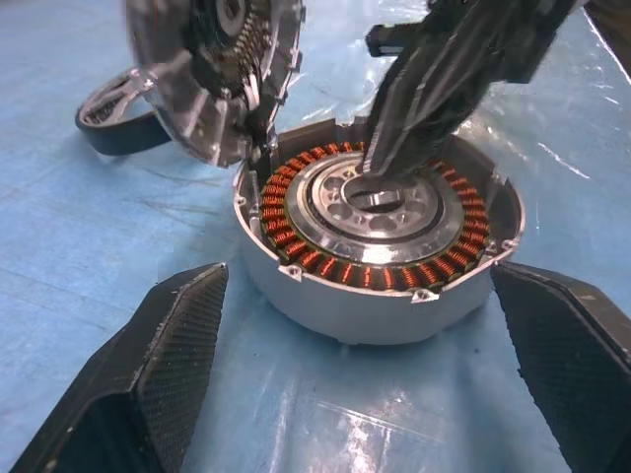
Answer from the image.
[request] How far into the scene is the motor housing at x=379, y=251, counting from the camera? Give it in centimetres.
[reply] I'd say 11.4 centimetres.
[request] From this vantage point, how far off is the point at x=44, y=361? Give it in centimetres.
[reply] That's 11.4 centimetres.
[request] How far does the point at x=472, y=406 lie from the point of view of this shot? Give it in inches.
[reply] I'd say 4.4 inches.
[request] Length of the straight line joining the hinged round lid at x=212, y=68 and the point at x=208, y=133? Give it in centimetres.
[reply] Somewhere around 1.7 centimetres.
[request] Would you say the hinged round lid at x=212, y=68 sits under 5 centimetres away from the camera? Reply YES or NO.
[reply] NO.
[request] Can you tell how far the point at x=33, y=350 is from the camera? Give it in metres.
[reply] 0.116 metres, roughly.
